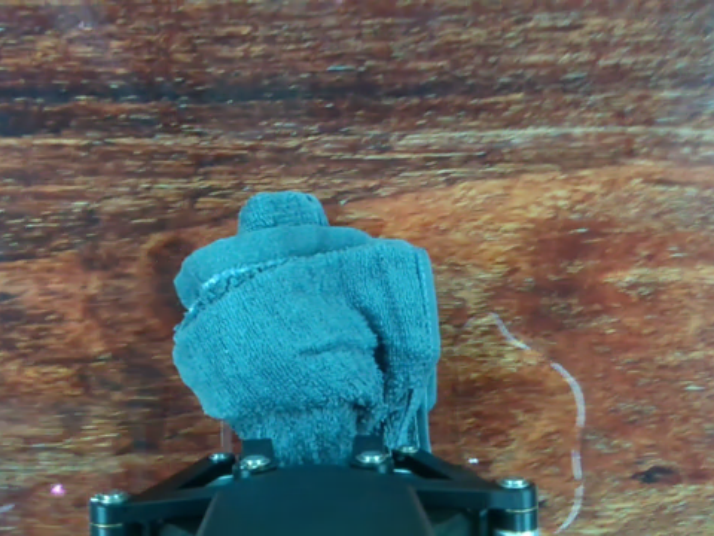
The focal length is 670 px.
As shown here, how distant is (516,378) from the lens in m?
0.314

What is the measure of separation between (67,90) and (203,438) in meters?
0.172

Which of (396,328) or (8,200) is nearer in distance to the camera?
(396,328)

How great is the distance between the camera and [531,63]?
0.326 m

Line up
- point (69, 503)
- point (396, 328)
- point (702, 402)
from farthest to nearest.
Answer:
1. point (702, 402)
2. point (69, 503)
3. point (396, 328)

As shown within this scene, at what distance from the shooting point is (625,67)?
330 millimetres

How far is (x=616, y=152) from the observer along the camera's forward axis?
0.326 m

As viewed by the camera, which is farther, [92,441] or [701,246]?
[701,246]

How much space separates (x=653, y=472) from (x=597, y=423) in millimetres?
34

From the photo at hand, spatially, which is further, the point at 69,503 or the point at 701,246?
the point at 701,246

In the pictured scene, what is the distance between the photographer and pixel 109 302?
301 mm

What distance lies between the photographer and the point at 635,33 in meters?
0.332

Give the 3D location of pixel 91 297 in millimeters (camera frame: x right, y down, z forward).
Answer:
(-121, 13, 300)

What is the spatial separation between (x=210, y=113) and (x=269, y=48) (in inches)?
1.65

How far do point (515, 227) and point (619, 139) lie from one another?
0.065 m

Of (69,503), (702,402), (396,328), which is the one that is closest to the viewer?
(396,328)

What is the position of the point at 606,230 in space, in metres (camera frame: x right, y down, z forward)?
(0.116, -0.018, 0.323)

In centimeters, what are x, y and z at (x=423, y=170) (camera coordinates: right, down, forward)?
(3.1, -4.6, 31.9)

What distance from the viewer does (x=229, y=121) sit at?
31.2cm

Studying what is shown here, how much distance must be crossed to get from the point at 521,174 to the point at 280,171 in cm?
11.3

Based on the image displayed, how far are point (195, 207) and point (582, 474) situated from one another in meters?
0.215

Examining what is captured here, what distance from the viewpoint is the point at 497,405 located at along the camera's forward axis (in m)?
0.312

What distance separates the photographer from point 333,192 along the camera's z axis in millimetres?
313
